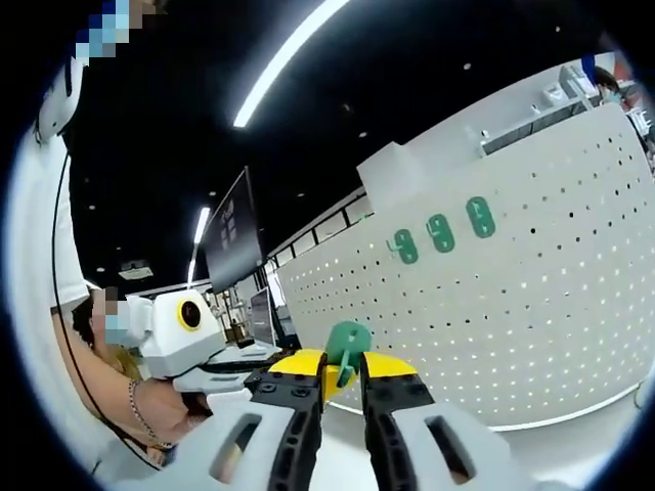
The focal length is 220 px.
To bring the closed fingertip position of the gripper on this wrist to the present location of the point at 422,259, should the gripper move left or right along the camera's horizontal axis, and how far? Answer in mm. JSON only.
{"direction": "right", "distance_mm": 91}

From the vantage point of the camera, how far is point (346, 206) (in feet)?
13.412

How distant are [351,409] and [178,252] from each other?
4806 mm

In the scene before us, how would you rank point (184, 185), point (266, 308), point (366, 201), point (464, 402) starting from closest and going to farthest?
point (464, 402)
point (266, 308)
point (184, 185)
point (366, 201)

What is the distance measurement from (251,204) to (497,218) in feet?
2.216

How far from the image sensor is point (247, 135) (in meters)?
2.078

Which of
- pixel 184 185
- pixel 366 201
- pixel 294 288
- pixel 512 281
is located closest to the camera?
pixel 512 281

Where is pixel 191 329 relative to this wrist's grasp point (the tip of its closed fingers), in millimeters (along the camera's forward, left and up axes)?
(11, 131, -9)

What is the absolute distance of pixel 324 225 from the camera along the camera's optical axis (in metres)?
4.613

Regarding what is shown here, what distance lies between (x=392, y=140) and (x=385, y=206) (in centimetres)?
99.1

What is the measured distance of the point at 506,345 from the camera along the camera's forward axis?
0.180 metres

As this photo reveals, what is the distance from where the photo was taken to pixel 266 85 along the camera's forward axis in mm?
1244

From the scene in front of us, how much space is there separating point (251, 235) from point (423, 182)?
250.4cm

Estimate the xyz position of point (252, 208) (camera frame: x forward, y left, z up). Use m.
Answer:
(0.662, 0.285, 0.142)

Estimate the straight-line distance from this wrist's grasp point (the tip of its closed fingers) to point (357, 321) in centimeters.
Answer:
22.7

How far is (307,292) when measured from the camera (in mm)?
432

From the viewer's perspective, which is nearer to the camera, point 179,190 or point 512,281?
point 512,281

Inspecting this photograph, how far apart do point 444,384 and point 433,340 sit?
0.252ft

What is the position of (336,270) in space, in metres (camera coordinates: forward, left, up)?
(0.363, 0.005, -0.032)

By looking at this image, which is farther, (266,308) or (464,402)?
(266,308)

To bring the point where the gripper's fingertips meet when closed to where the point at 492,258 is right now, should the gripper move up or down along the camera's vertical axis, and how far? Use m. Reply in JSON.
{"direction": "up", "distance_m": 0.048}

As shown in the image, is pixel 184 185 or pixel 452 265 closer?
pixel 452 265

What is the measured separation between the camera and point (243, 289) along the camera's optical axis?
15.668 feet

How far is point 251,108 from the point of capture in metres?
1.432

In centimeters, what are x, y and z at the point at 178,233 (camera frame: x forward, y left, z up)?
(319.1, 296.5, 32.6)

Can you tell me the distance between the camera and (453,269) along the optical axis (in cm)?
22.4

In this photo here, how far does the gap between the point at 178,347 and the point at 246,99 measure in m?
1.879
